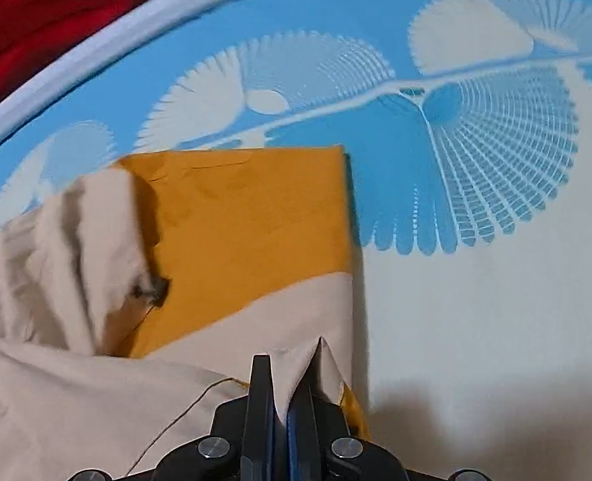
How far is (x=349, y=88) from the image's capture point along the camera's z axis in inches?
13.24

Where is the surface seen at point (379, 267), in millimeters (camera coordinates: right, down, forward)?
(51, 16, 246)

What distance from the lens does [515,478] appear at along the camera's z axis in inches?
6.34

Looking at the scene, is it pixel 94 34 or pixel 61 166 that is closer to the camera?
pixel 61 166

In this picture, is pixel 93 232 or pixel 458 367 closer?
pixel 458 367

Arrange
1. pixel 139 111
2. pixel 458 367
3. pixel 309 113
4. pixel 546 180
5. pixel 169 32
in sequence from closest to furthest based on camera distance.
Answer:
1. pixel 458 367
2. pixel 546 180
3. pixel 309 113
4. pixel 139 111
5. pixel 169 32

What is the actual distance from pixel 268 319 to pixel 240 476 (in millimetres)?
156

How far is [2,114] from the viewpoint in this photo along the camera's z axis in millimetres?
597

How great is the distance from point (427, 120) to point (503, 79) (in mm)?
86

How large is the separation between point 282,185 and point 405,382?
0.500ft

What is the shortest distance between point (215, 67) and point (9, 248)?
290mm

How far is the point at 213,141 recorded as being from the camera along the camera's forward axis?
35.4 cm

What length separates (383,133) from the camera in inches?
11.73

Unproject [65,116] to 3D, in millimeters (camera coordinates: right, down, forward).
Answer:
(-333, -187, 505)

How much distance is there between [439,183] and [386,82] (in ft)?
0.39

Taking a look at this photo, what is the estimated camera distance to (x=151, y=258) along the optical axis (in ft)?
0.94

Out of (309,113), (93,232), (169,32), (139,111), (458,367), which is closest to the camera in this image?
(458,367)

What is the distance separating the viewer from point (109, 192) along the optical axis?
304mm

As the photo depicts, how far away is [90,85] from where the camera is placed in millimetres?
526

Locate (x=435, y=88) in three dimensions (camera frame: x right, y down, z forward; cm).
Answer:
(11.7, -12.6, 30.7)

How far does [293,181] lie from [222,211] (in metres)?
0.06

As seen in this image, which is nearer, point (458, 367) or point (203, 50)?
point (458, 367)

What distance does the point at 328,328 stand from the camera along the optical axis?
0.21m
